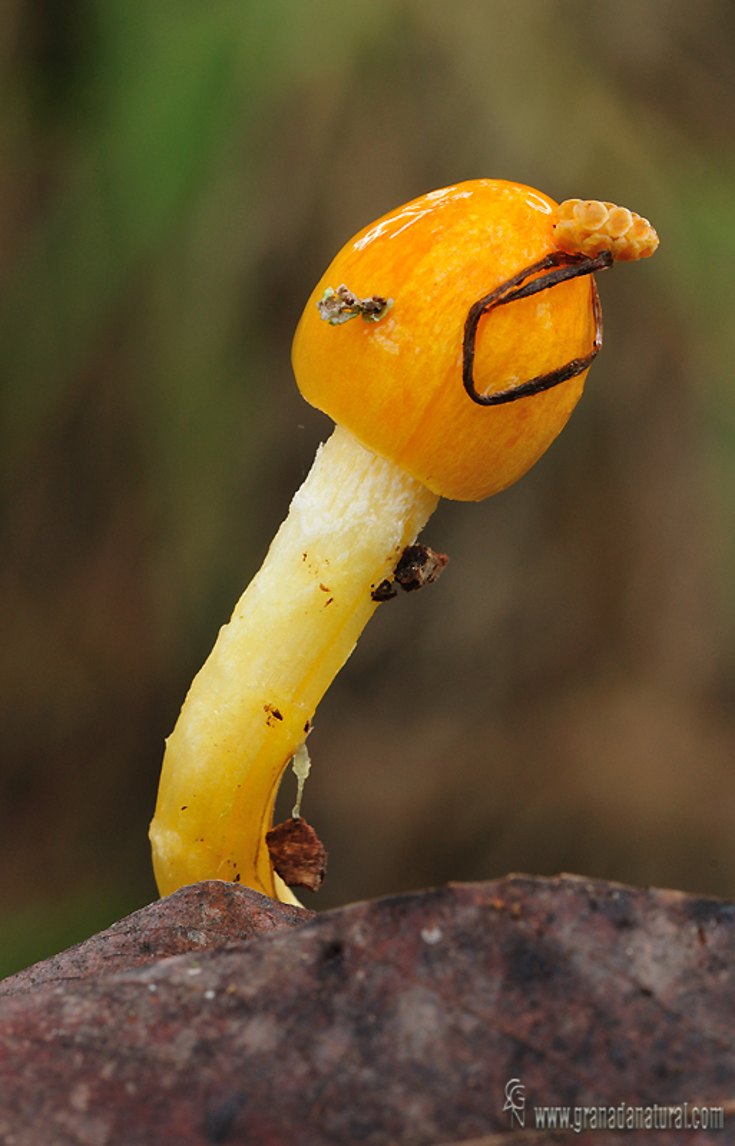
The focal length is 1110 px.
Question: How far away does the surface at <149, 88> sit from the point where this was shot?
[A] 3 centimeters
[B] 7 centimeters
[C] 2 centimeters
Answer: [B] 7 centimeters

Question: Distance from camera to the mushroom: does it exceed 10 centimeters?
[A] Yes
[B] No
Answer: [B] No

Question: How distant is the yellow mushroom cap @ <430, 328> from the small twig fragment @ <297, 854>? No need to be exact.
Answer: 3 centimeters

Question: Tell me how far into the scene the mushroom stem @ <280, 663> sits, measured from the camera.
[A] 3 centimeters
[B] 6 centimeters
Answer: [B] 6 centimeters

Question: Say which is more distant from the camera: the surface at <186, 321> or the surface at <474, 347>.
[A] the surface at <474, 347>
[B] the surface at <186, 321>
Answer: [B] the surface at <186, 321>

Question: Give me the range from the camera to the small twig fragment @ <297, 854>.
[A] 9 centimeters
[B] 6 centimeters
[C] 13 centimeters
[D] 4 centimeters
Answer: [B] 6 centimeters

